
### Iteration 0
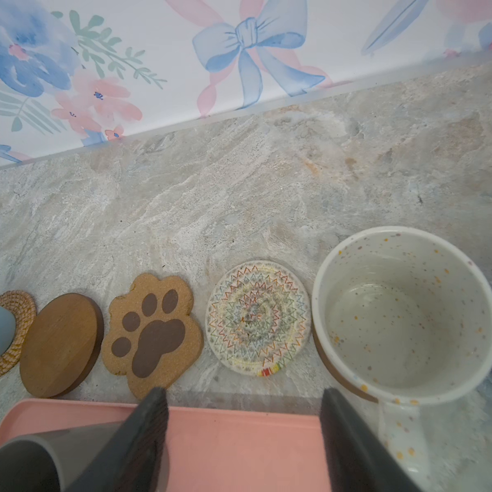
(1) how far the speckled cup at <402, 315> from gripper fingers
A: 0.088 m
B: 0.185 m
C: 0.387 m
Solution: B: 0.185 m

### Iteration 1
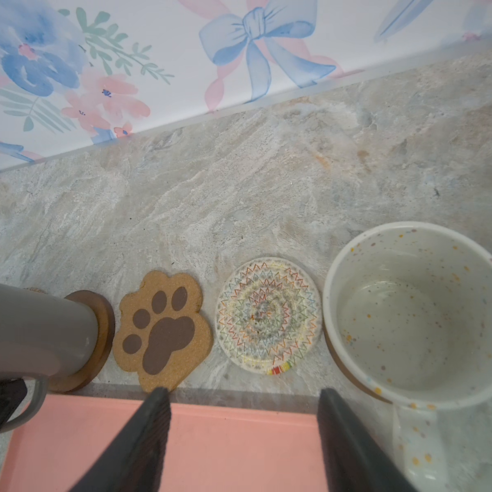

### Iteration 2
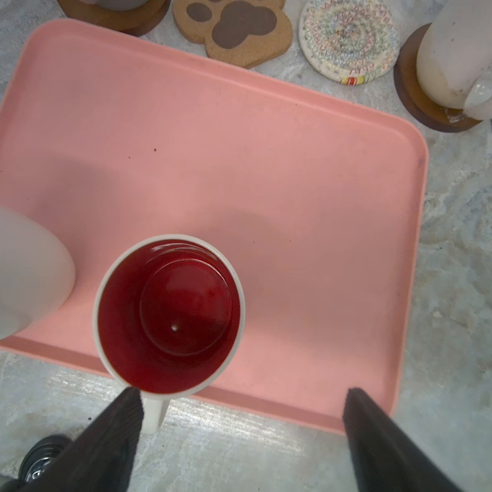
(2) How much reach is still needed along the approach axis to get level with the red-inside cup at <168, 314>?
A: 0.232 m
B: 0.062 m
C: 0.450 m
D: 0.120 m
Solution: D: 0.120 m
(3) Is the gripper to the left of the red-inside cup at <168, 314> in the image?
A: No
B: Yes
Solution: A: No
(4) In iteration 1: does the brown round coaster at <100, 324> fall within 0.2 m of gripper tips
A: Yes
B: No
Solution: B: No
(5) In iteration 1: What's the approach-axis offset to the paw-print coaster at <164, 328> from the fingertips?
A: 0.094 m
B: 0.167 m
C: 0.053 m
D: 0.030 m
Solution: B: 0.167 m
